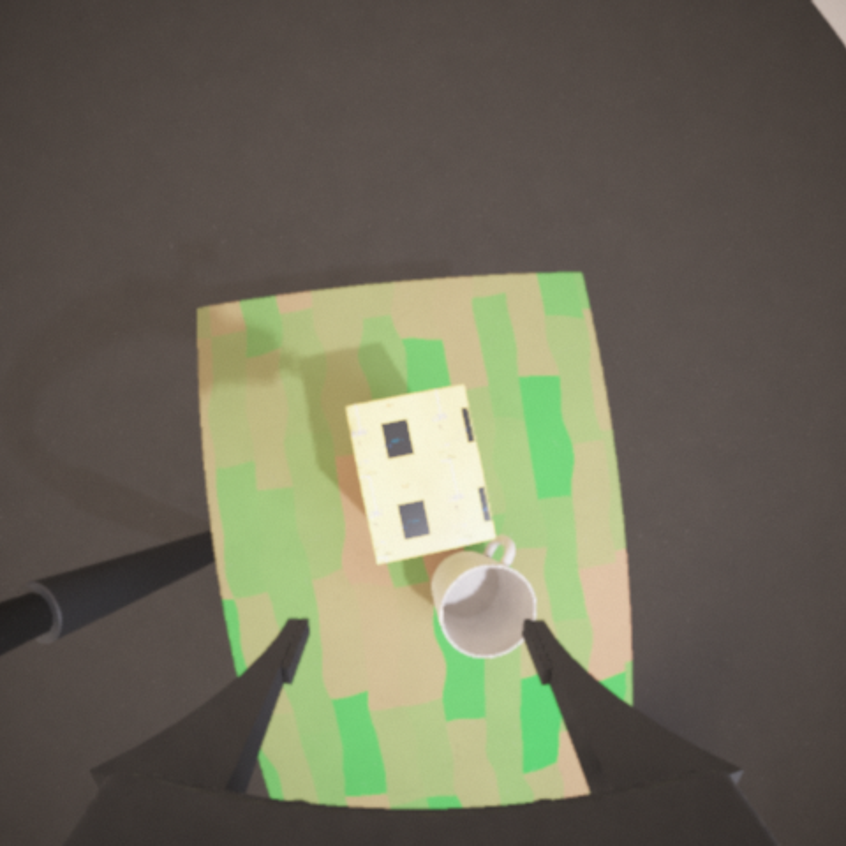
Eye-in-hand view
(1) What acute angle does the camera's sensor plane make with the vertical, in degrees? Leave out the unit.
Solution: 82
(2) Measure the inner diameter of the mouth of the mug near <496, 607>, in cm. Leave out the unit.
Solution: 9.2
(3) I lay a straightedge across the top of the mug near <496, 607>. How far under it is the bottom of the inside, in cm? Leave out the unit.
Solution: 12.4
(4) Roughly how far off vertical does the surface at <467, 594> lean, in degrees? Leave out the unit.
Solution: 90
